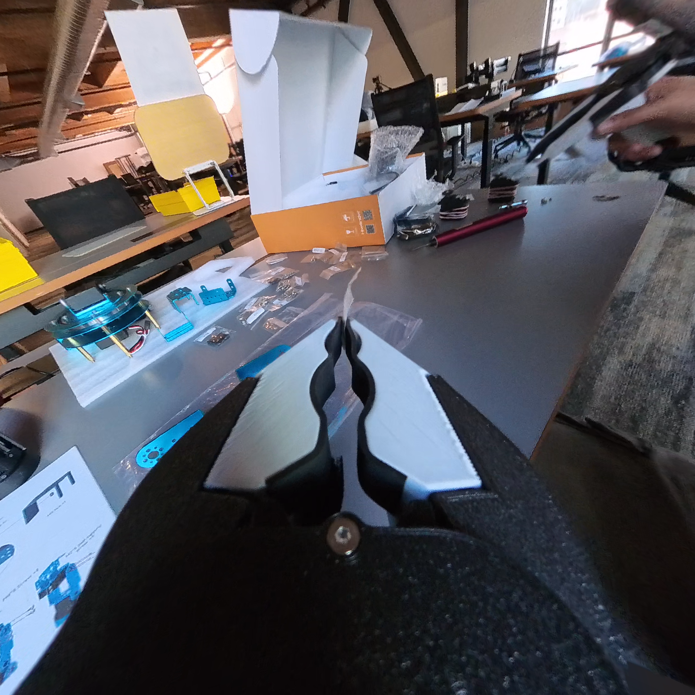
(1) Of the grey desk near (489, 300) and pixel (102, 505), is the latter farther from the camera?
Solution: No
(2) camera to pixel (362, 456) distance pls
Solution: I'd estimate 7.3 cm.
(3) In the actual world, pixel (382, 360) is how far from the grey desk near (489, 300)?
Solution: Roughly 28.3 cm in a straight line.
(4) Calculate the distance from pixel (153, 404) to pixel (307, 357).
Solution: Just about 31.8 cm.
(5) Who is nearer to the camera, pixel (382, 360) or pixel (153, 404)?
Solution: Pixel (382, 360) is in front.
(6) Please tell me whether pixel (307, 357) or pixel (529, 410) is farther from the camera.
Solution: Pixel (529, 410) is more distant.
